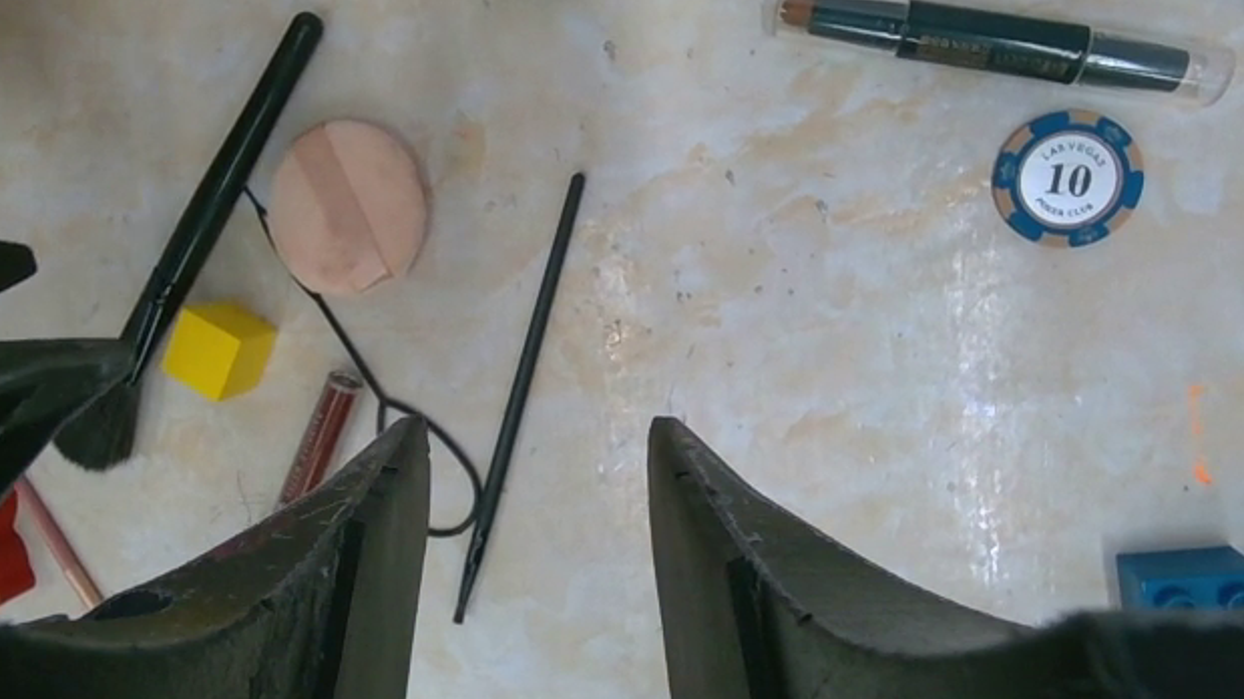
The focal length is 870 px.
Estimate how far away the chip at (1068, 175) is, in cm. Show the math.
Real size ≈ 3.9 cm
Edge pixels: (1068, 111), (1068, 246)
Size in pixels = 246 − 111 = 135 px
Depth = focal length × real size / size in pixels = 870 × 3.9 / 135 = 25.1 cm
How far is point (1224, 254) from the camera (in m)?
0.249
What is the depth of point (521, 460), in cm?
30.5
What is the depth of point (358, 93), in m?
0.302
